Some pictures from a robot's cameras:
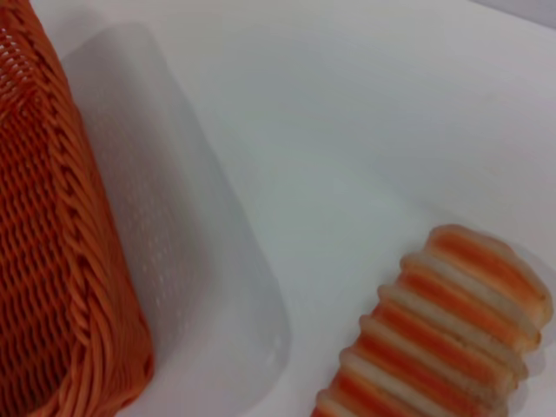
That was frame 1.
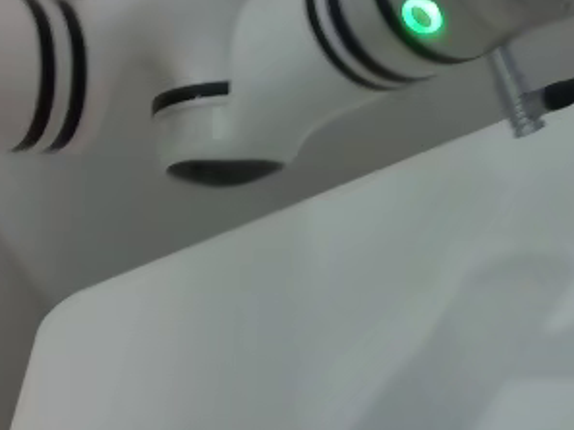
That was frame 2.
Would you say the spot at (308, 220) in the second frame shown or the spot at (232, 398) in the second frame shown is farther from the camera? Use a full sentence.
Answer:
Of the spot at (308, 220) in the second frame shown and the spot at (232, 398) in the second frame shown, the one with the larger depth is the spot at (308, 220) in the second frame shown.
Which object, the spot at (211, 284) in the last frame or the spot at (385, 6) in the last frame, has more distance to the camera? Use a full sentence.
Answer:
Between the spot at (385, 6) in the last frame and the spot at (211, 284) in the last frame, the one that lies farther from the camera is the spot at (211, 284) in the last frame.
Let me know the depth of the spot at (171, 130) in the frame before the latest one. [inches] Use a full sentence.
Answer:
The spot at (171, 130) in the frame before the latest one appears at a camera distance of 12.9 in.
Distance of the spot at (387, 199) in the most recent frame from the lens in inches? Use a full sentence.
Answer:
The camera sees the spot at (387, 199) in the most recent frame at a depth of 28.2 in.
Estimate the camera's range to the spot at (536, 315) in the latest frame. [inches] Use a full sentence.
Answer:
Looking through the camera, the spot at (536, 315) in the latest frame is about 22.3 in away.
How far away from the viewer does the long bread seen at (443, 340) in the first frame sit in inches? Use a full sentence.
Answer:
The long bread seen at (443, 340) in the first frame appears at a camera distance of 7.9 in.
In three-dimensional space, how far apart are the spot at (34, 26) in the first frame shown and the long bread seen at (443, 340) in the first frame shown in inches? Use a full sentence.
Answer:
The spot at (34, 26) in the first frame shown and the long bread seen at (443, 340) in the first frame shown are 9.8 in apart.
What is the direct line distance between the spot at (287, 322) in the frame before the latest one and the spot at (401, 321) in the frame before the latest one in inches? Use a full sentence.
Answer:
The 3D distance between the spot at (287, 322) in the frame before the latest one and the spot at (401, 321) in the frame before the latest one comes to 2.4 in.
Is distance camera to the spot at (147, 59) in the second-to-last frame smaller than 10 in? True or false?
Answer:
False
